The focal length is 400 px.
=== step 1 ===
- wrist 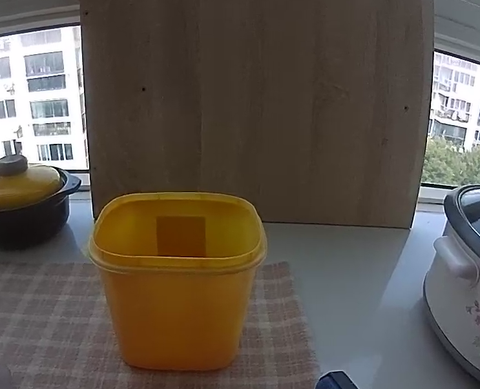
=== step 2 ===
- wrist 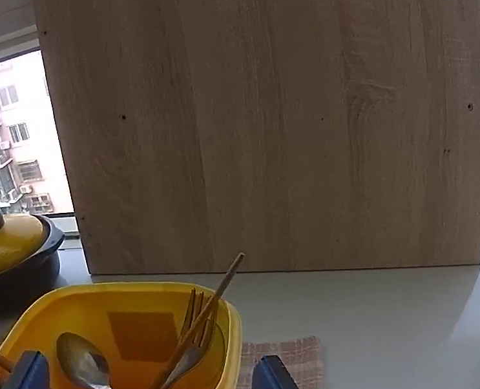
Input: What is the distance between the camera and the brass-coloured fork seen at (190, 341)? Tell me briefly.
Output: Maybe 9.7 inches.
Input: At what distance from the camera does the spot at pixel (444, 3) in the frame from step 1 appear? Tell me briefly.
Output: Maybe 22.5 inches.
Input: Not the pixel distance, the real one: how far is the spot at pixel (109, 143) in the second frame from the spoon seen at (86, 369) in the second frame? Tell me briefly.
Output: The distance is about 11.0 inches.
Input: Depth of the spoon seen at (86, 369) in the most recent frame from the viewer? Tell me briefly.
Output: Estimated at 9.8 inches.
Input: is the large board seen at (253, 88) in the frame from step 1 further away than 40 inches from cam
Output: No
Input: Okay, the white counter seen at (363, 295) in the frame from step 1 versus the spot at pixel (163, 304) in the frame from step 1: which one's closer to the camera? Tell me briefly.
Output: the spot at pixel (163, 304) in the frame from step 1
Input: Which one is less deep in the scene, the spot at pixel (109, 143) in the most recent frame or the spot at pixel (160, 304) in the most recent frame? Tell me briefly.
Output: The spot at pixel (160, 304) in the most recent frame is closest.
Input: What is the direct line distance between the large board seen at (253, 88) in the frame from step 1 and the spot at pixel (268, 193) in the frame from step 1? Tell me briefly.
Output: It's about 6.5 inches.
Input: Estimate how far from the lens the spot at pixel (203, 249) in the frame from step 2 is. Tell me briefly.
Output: About 19.3 inches from the camera.
